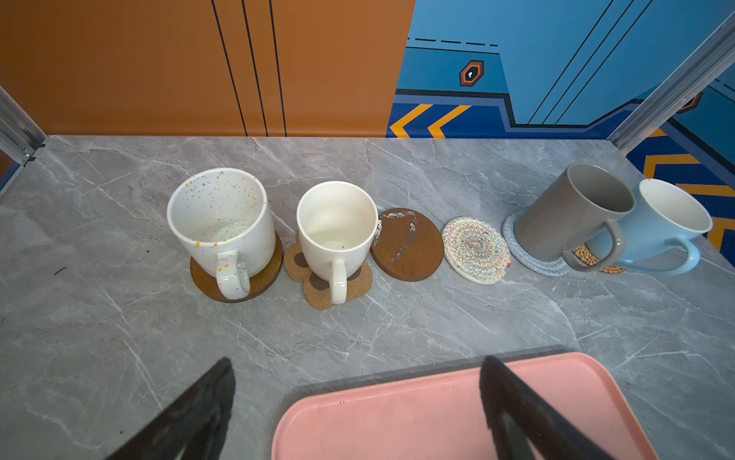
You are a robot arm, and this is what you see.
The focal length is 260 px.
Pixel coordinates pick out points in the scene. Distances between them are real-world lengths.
### What distance separates pixel (x=497, y=324) from pixel (x=625, y=426)?
about 15.1 cm

### What depth does the camera see pixel (x=285, y=441) at?
about 24.1 cm

### What distance is pixel (x=582, y=58) from the camera at?
about 47.4 cm

### Between pixel (x=249, y=269) and pixel (x=556, y=298), what's the distance?
about 41.0 cm

### Tell me how far into the scene pixel (x=249, y=269) sits, measured from the camera.
about 28.2 cm

